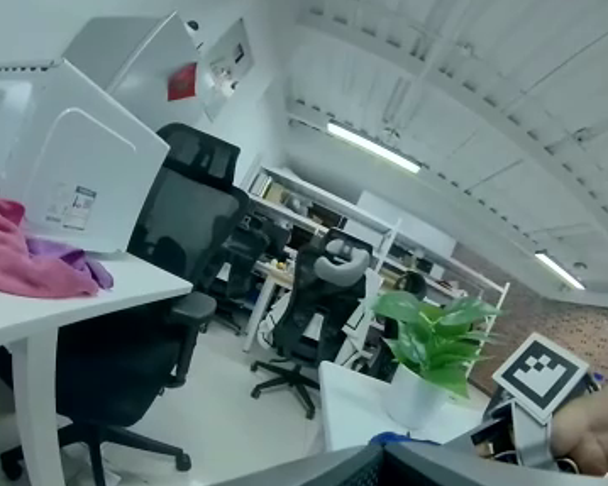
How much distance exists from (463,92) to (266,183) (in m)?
2.486

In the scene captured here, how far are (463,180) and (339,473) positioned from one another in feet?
12.843

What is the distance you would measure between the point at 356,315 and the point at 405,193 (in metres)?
3.234

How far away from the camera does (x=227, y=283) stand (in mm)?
2397

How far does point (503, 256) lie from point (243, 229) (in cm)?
423.8

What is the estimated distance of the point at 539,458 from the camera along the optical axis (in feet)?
0.292

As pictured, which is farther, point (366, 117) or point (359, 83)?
point (366, 117)

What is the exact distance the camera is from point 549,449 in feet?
0.289

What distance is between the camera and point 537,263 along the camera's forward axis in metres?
3.430

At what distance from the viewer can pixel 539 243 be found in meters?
3.078

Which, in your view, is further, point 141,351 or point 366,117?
point 366,117

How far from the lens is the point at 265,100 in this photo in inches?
115.72

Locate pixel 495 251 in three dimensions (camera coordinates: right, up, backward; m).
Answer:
(3.314, 0.020, -3.728)

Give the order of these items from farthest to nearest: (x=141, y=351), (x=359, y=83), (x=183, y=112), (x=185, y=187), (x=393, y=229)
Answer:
(x=393, y=229) > (x=359, y=83) > (x=183, y=112) > (x=185, y=187) > (x=141, y=351)

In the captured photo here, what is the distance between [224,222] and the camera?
98.1 centimetres

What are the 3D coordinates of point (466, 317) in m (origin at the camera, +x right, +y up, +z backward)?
(0.191, -0.082, -0.251)

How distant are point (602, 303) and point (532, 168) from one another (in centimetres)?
277.1

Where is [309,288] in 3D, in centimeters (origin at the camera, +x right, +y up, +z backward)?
(2.6, -28.0, -159.2)

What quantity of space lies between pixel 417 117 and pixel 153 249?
9.536ft

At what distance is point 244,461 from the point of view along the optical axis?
0.923 metres

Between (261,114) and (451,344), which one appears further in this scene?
(261,114)

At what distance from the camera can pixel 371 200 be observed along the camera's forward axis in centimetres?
456.6

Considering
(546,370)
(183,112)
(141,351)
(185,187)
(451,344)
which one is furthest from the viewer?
(183,112)
